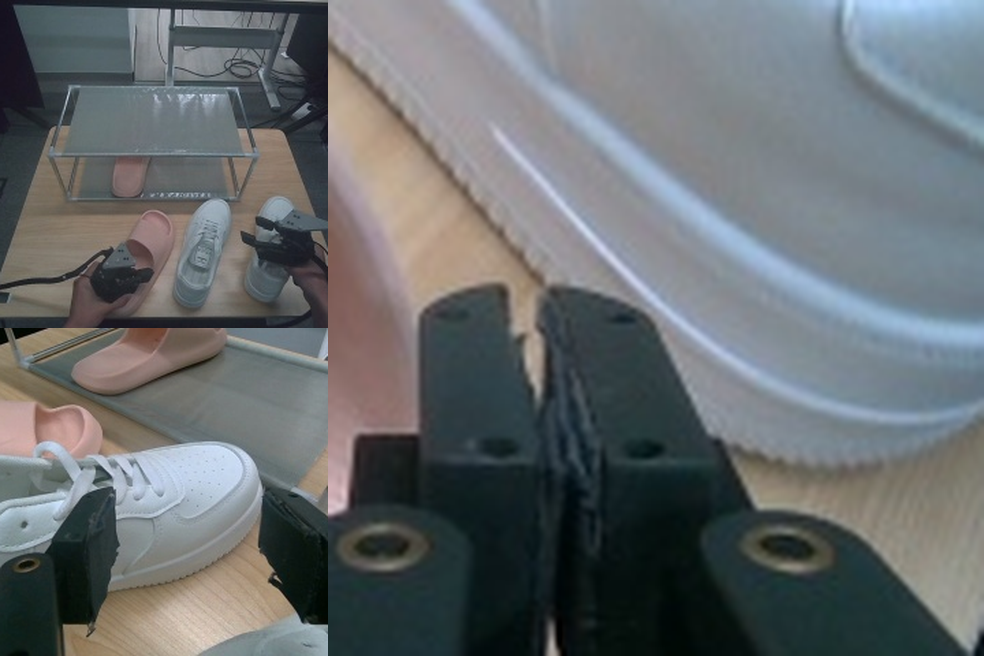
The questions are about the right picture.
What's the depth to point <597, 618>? 0.081 m.
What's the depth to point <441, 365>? 0.092 m.
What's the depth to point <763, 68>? 0.138 m.
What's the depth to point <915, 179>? 0.140 m.
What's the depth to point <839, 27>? 0.131 m.
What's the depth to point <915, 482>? 0.192 m.
